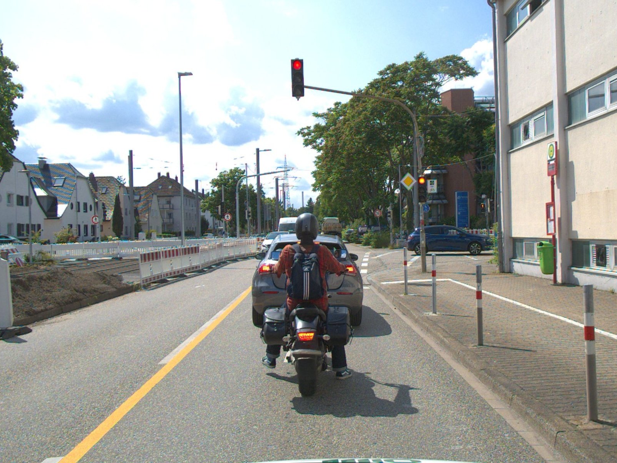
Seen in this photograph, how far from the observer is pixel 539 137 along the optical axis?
1617cm

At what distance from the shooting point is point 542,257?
14350 mm

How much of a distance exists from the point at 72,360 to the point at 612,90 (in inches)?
508

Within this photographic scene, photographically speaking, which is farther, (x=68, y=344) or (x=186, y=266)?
(x=186, y=266)

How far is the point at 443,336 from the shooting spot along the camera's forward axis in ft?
27.9

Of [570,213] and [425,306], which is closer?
[425,306]

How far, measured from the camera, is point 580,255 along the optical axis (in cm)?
1421

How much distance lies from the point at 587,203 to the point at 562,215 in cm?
106

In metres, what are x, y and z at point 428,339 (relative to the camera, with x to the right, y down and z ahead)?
(1.71, 1.47, 8.81)

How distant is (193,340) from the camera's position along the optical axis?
8.77 meters

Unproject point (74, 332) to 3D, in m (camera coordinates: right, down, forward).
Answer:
(-3.86, 1.59, 10.48)

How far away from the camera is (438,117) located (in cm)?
5468

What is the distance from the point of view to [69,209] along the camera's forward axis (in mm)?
76601

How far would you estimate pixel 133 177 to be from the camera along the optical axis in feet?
189

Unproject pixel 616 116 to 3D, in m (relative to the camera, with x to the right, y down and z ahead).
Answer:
(6.03, -2.14, 11.90)

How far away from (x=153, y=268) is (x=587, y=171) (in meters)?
13.3

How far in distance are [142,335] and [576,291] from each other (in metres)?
8.69

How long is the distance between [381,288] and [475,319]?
6.51 m

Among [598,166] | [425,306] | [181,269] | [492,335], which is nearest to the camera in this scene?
[492,335]

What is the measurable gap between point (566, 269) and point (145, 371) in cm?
1076

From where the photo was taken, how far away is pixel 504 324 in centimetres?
910

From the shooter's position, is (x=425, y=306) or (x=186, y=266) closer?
(x=425, y=306)

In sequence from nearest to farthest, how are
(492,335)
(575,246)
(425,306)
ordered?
(492,335) → (425,306) → (575,246)
